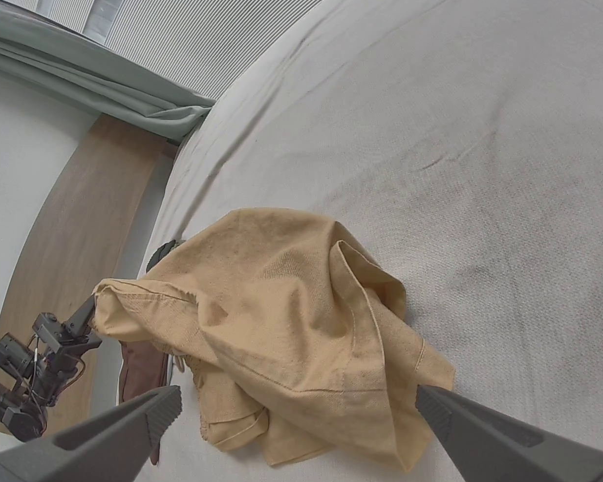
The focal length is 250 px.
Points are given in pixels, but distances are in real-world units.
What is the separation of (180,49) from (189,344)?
1.292m

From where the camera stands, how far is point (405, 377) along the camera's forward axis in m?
0.113

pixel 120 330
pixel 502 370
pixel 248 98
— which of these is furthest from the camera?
pixel 248 98

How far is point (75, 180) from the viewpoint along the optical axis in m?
0.864

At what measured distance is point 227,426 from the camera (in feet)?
0.675

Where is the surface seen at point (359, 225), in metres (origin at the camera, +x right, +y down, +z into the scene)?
(0.057, -0.016, 0.245)

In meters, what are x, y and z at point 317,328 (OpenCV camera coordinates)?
(0.009, 0.051, 0.143)

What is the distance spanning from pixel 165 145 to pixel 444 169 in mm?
1464

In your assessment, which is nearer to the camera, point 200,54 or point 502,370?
point 502,370

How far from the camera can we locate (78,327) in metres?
0.270

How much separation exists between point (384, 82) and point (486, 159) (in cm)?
19.6

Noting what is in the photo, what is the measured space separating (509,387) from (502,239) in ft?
0.319

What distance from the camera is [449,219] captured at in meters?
0.182

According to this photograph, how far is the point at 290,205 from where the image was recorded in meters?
0.339

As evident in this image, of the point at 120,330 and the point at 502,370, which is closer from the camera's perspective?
the point at 502,370

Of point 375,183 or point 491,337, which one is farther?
point 375,183

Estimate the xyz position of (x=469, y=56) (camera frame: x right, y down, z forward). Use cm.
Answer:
(18.6, -20.8, 21.5)

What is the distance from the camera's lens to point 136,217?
1072 millimetres

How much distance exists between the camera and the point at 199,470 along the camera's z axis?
0.273 metres

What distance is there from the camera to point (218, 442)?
0.697 feet

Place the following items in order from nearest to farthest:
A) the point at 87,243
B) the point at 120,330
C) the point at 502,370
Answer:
1. the point at 502,370
2. the point at 120,330
3. the point at 87,243

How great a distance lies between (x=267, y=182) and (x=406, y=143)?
0.235 meters

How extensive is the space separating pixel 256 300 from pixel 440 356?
0.397ft
